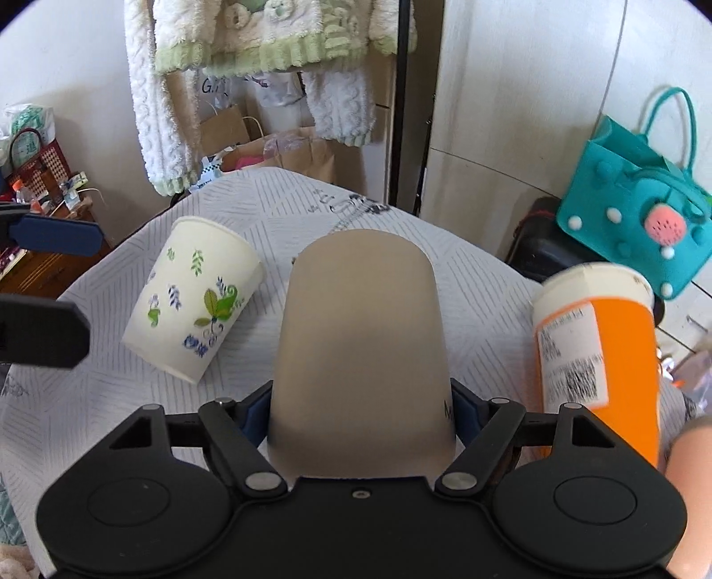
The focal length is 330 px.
Prompt: depth of the spot near (360, 351)
[centimetres] Digits only.
Response: 10.4

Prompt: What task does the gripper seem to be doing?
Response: Gripping a rounded object at a table

Prompt: Depth check: which is nearer the camera, the point at (402, 321) or the white patterned tablecloth near (285, 209)?
Response: point at (402, 321)

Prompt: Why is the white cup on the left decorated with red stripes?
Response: The white cup on the left has a green and blue plant design, not red stripes.

Prompt: does the camera sit more than 50 cm from the point at (277, 276)
Response: nope

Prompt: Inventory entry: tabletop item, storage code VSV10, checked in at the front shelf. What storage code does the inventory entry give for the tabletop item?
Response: The storage code given is VSV10.

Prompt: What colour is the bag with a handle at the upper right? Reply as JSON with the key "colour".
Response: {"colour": "teal"}

